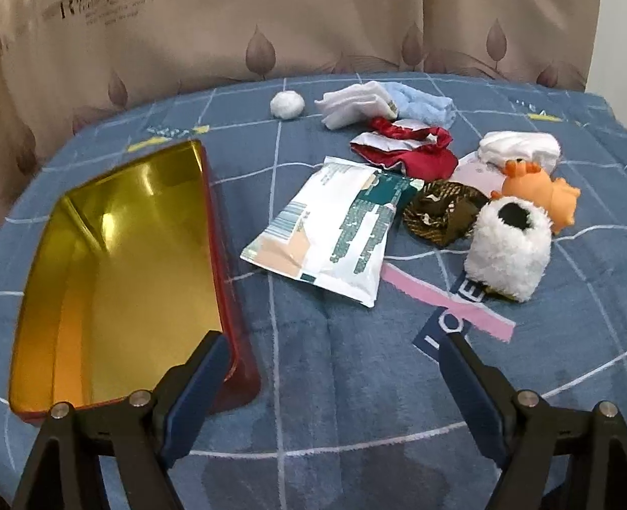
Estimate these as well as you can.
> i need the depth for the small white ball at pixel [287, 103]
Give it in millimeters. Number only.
359
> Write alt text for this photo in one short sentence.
A gripper's two fingers reach over a cloth-covered surface with a shiny tray, a packet and a group of small soft items.
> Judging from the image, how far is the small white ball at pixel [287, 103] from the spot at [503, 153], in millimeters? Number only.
261
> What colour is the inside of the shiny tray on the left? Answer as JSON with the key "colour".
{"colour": "gold"}
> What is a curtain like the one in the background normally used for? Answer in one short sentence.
It is normally used to cover a window and block light or give privacy.
